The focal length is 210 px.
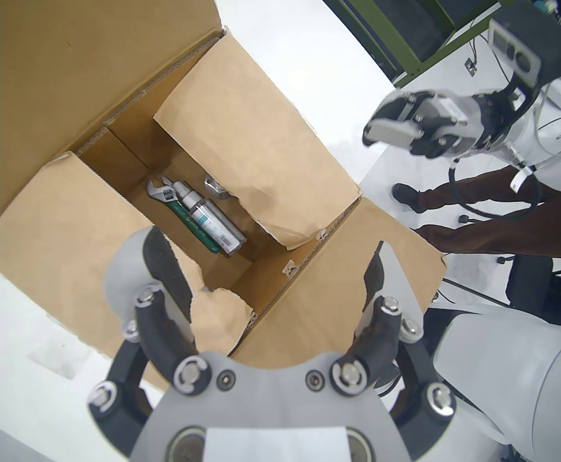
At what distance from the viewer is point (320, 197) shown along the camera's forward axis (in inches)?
9.67

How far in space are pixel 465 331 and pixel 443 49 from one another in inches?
32.78

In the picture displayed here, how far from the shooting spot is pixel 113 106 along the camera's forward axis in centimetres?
17.2

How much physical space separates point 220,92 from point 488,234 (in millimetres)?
1192

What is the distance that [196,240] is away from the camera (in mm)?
339

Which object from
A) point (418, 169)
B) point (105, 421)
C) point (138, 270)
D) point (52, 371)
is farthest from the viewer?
point (418, 169)

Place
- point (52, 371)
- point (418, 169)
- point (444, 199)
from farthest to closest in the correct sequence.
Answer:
point (418, 169) → point (444, 199) → point (52, 371)

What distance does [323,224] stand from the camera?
9.93 inches

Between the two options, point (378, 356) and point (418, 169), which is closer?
point (378, 356)

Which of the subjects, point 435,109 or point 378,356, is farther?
point 435,109

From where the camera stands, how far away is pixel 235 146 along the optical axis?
0.754 ft

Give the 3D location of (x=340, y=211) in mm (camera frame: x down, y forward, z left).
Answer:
(-28, 249, -82)

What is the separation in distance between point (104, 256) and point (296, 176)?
7.92 inches

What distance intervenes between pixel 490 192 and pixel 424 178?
1.630 feet

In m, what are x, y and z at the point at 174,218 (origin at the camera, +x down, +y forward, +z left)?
(-0.026, 0.332, 0.156)

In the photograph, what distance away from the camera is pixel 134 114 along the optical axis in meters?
0.196

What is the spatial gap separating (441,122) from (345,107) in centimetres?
24.9

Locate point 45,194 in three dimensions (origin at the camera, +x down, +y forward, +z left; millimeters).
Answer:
(-33, 159, 186)

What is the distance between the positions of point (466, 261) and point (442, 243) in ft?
2.273

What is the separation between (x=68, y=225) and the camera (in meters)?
0.163

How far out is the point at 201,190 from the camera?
343mm

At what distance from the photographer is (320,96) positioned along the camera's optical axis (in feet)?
1.279

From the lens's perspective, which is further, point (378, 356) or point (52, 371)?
point (52, 371)
